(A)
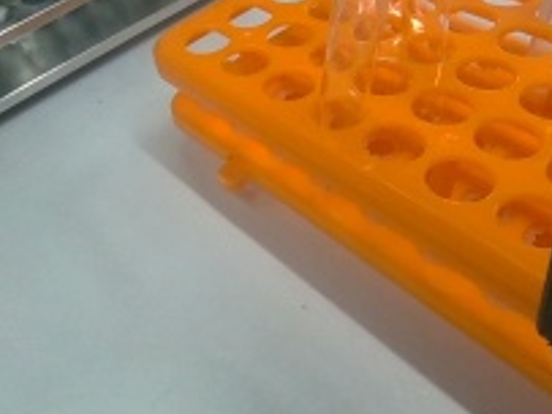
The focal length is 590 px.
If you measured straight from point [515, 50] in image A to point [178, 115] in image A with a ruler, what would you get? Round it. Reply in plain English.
Straight-line distance, point [515, 50] in image A to point [178, 115] in image A: 13 cm.
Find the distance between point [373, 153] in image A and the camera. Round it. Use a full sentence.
The camera sees point [373, 153] in image A at a depth of 19 cm.
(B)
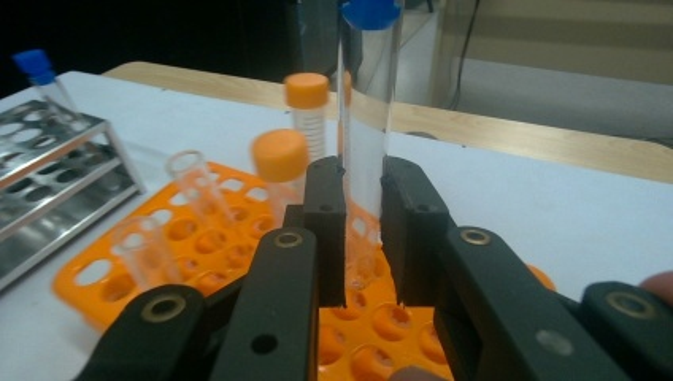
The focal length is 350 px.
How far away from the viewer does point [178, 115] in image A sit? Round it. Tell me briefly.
Point [178, 115] in image A sits 24 cm from the camera.
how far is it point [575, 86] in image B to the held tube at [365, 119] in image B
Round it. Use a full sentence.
The straight-line distance between point [575, 86] in image B and the held tube at [365, 119] in image B is 222 cm.
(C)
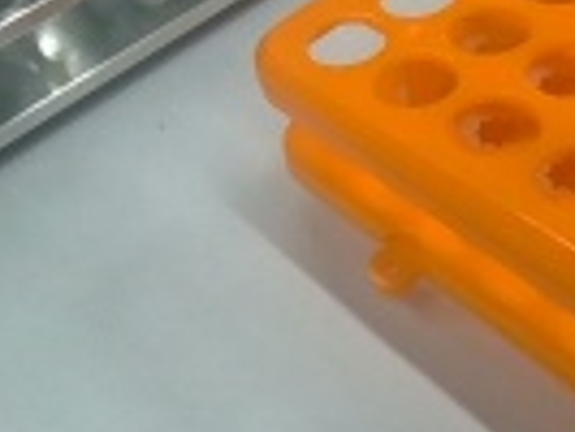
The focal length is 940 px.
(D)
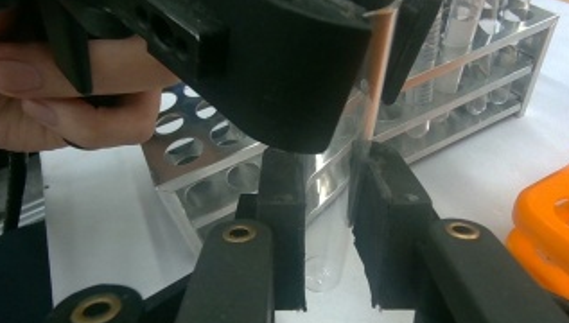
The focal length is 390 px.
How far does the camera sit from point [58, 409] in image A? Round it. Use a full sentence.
The range from the camera to point [58, 409] in image A is 18 cm.
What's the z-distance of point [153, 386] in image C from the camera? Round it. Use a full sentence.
The range from the camera to point [153, 386] in image C is 22 cm.
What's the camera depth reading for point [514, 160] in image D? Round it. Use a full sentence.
Point [514, 160] in image D is at a depth of 24 cm.
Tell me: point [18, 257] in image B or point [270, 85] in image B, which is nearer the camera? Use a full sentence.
Between point [270, 85] in image B and point [18, 257] in image B, the nearer to the camera turns out to be point [18, 257] in image B.
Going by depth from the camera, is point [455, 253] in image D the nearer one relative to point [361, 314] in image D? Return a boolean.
True
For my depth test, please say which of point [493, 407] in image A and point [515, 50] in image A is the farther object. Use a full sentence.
Seen from the camera, of point [493, 407] in image A and point [515, 50] in image A the further one is point [515, 50] in image A.
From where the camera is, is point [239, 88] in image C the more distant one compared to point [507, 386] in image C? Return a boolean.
True
